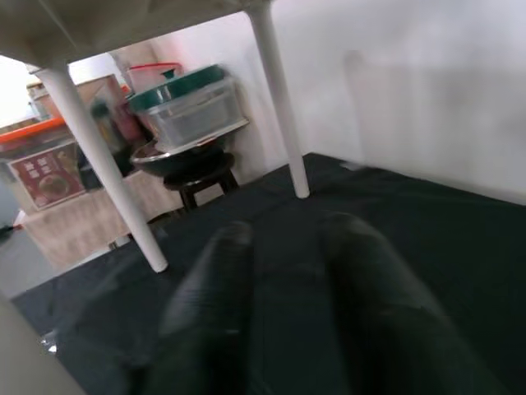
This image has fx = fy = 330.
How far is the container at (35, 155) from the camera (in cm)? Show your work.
Actual size: about 28.3 cm
Edge pixels: (27, 127), (51, 204)
Size in the image = sqrt((51 - 27)^2 + (204 - 127)^2) = 81 px
Distance = focal length * actual size / size in the image = 330 * 28.3 / 81 = 115.3 cm
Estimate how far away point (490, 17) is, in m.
0.44
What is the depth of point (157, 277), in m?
0.61
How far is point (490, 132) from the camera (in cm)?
51.1
